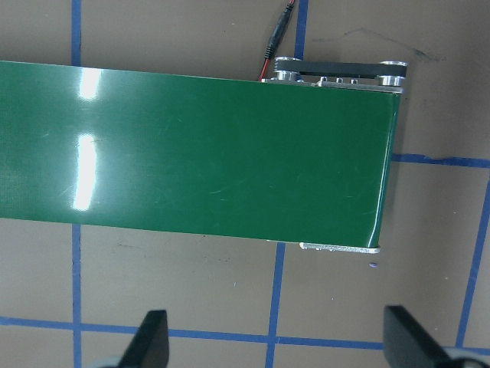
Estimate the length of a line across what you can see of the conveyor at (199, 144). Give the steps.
Real span ≈ 15.0 cm
Edges: (195, 233), (202, 78)
Apparent span = √((202 − 195)² + (233 − 78)²) = 155 px
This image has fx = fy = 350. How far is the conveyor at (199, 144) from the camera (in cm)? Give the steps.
Depth = focal length × real span ÷ apparent span = 350 × 15.0 ÷ 155 = 33.9 cm
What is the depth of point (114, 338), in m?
0.447
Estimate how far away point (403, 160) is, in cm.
40.8
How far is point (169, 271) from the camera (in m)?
0.431
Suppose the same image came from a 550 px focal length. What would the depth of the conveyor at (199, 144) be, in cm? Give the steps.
Depth = focal length × real span ÷ apparent span = 550 × 15.0 ÷ 155 = 53.2 cm
